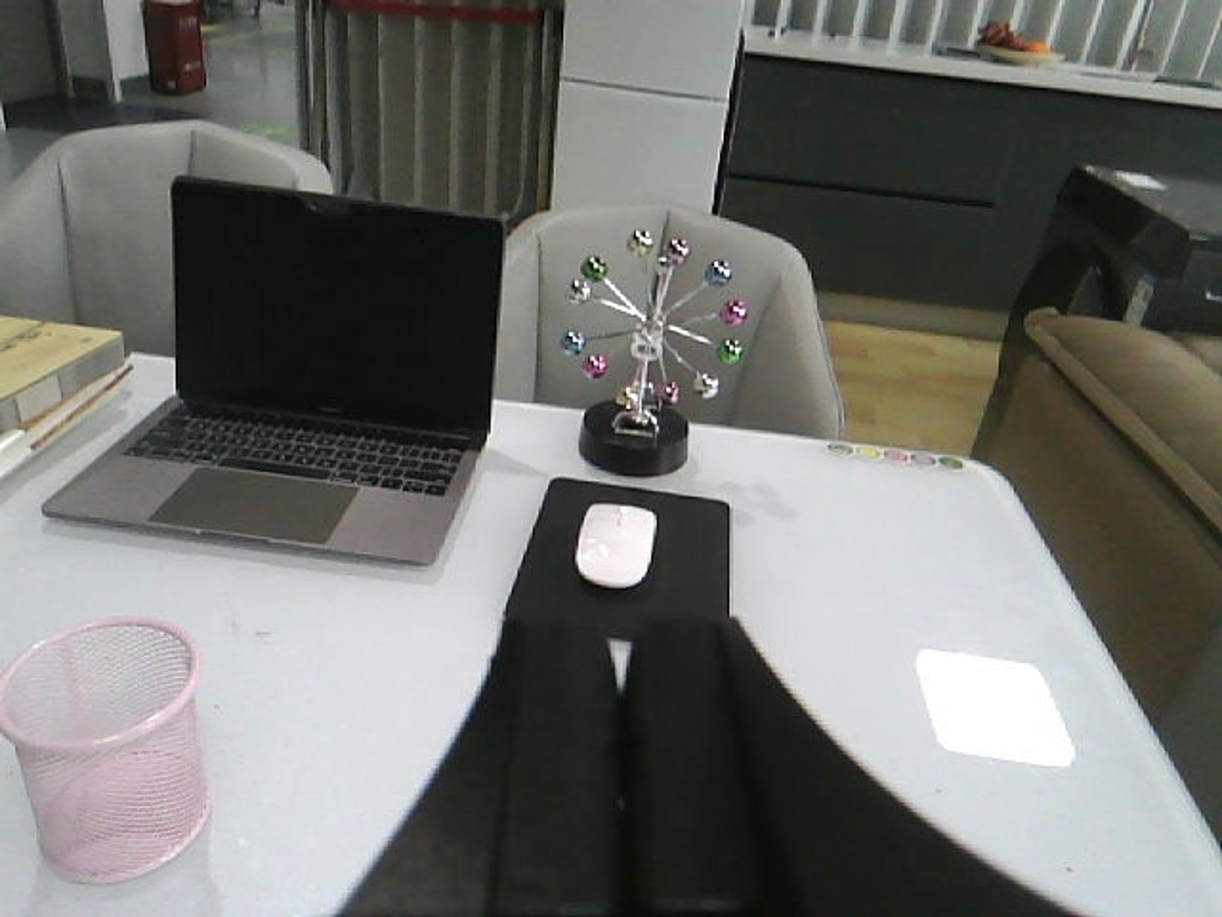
The pink holder at (100, 698) is the target; the vertical direction the laptop needs to travel in the image is down.
Since the laptop won't move, the white mouse must go to the left in the image to meet it.
The white mouse, when compared with the pink holder at (100, 698) in the photo, sits on the right.
The way the pink holder at (100, 698) must go, vertically in the frame, to land at the white mouse is up.
Compared with the pink holder at (100, 698), the laptop is, in distance from the camera, farther.
